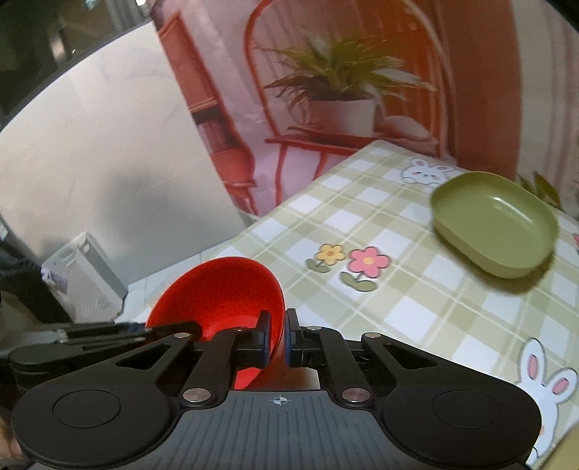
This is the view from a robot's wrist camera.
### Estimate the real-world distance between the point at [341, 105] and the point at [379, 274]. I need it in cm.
approx 38.1cm

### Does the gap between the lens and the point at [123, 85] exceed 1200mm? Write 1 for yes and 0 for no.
0

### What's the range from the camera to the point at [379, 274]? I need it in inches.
It's about 9.9in away.

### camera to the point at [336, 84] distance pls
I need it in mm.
Approximately 434mm.

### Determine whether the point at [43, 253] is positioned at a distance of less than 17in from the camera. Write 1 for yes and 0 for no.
0

